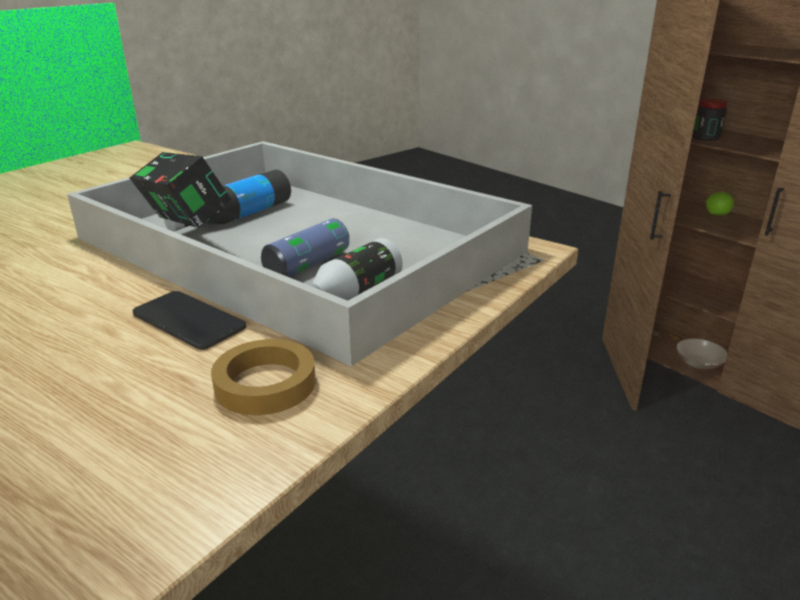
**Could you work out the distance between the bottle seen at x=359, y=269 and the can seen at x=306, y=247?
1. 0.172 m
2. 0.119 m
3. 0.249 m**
2

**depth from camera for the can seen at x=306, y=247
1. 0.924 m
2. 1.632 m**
1

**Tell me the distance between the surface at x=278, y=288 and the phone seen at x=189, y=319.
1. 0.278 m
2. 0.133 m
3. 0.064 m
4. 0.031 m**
2

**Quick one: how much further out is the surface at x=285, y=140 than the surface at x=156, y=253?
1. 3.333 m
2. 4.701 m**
1

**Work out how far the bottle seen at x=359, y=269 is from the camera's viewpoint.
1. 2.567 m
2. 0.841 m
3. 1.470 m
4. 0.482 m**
2

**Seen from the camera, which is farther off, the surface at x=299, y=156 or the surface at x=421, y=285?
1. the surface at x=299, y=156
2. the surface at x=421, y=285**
1

